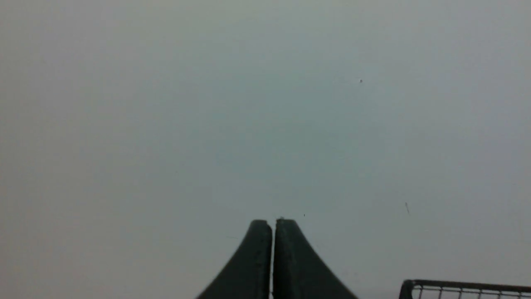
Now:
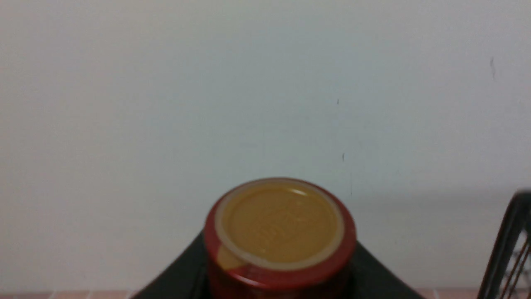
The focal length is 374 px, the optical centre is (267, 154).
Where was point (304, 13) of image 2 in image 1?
[285, 137]
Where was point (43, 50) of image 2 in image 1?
[101, 133]
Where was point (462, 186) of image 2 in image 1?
[385, 272]
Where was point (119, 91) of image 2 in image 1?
[147, 169]
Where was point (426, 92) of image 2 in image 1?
[361, 199]
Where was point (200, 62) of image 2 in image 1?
[210, 158]
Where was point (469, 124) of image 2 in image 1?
[389, 225]
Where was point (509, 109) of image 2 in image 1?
[415, 218]
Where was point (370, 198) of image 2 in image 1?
hidden
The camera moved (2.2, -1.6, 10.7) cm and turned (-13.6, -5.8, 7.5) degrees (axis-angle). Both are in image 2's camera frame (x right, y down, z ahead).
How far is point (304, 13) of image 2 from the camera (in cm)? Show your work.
In image 1: (285, 137)
Lens distortion: small
Corrected for the turn = (285, 137) rotated by (13.6, 5.8, -7.5) degrees = (316, 40)
Parallax in y = 40 - 13 = 27 px
Pixels from centre = 40 - 154 = -114 px
Depth = (focal length × move down - pixels from centre × move ahead) / parallax = (374 × (-1.6) - (-114) × 10.7) / 27 = (-598.4 - (-1219.8)) / 27 = 621.4 / 27 = 23.0 cm
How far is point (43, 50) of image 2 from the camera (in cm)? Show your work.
In image 1: (101, 133)
Lens distortion: small
Corrected for the turn = (101, 133) rotated by (13.6, 5.8, -7.5) degrees = (133, 64)
Parallax in x = 133 - 43 = 90 px
Pixels from centre = 133 - 267 = -134 px
Depth = (focal length × move right - pixels from centre × move ahead) / parallax = (374 × 2.2 - (-134) × 10.7) / 90 = (822.8 - (-1433.8)) / 90 = 2256.6 / 90 = 25.1 cm
